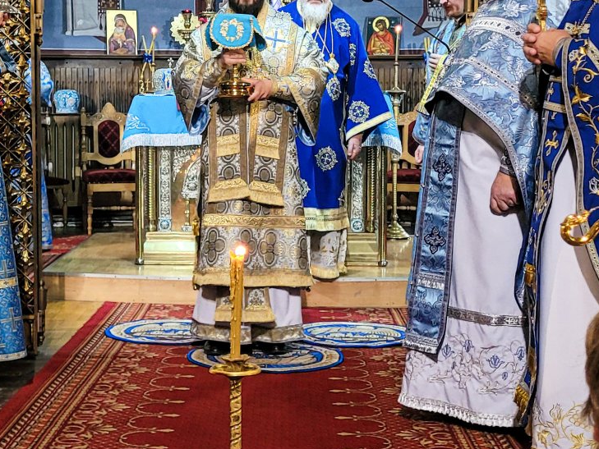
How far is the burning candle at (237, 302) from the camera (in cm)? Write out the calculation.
Edges: (238, 242), (236, 362)
Actual size ≈ 29.9 cm
Apparent size = √((238 − 236)² + (362 − 242)²) = 120 px
Focal length ≈ 1180 px
Depth = focal length × actual size / apparent size = 1180 × 29.9 / 120 = 294.0 cm
